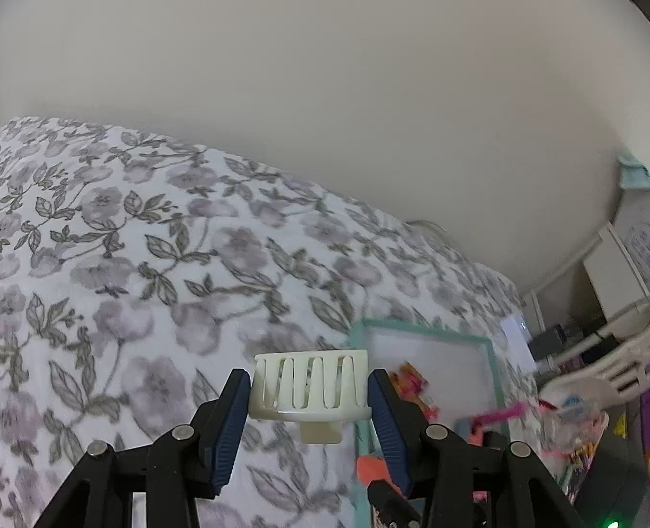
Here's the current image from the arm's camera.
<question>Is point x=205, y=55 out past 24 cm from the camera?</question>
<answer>Yep.</answer>
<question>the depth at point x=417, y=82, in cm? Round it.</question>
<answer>Roughly 38 cm from the viewpoint.</answer>
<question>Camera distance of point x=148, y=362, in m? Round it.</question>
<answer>I'd say 0.23 m.</answer>
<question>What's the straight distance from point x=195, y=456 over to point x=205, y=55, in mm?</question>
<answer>roughly 518 mm</answer>
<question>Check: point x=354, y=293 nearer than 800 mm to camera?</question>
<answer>Yep.</answer>
